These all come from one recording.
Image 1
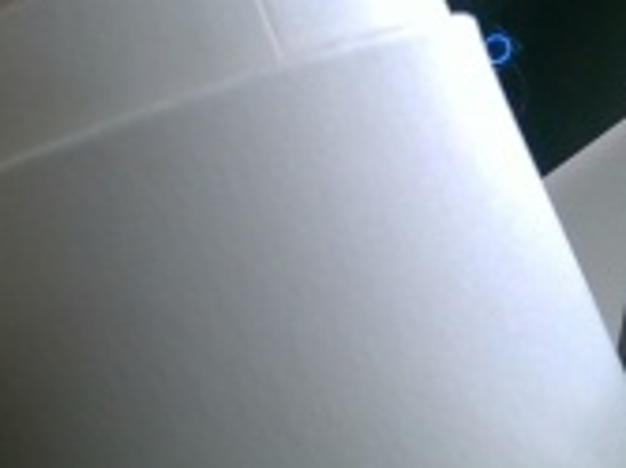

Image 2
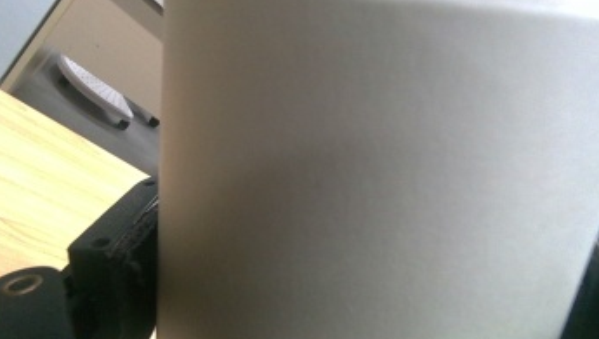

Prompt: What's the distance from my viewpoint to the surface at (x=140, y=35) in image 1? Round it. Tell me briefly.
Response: About 6cm from the camera.

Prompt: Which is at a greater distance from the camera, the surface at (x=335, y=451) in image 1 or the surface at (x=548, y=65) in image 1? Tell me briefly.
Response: The more distant is the surface at (x=548, y=65) in image 1.

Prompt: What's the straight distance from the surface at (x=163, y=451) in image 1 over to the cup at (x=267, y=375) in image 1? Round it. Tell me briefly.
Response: Around 1cm.

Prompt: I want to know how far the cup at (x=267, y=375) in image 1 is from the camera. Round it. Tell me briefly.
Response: Estimated at 6cm.

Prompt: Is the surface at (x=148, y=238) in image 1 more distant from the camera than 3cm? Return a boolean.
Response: true

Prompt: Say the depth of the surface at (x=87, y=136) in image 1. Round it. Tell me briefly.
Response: Somewhere near 7cm.

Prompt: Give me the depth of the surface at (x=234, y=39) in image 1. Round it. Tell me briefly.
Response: Estimated at 6cm.

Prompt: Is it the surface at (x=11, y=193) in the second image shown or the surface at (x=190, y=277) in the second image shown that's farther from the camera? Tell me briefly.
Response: Probably the surface at (x=11, y=193) in the second image shown.

